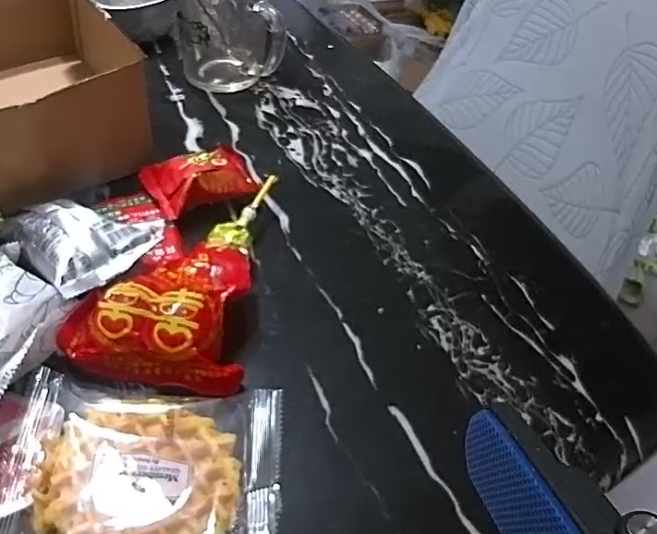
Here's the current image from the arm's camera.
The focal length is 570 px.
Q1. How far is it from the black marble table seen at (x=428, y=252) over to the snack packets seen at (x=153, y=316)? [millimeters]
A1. 186 mm

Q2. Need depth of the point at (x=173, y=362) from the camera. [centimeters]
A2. 26.9 cm

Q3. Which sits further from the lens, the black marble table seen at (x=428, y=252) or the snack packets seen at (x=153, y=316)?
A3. the black marble table

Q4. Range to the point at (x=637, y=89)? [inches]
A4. 24.0 in

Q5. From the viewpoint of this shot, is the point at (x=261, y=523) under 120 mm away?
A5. nope

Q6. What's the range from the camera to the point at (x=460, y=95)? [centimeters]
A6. 79.8 cm

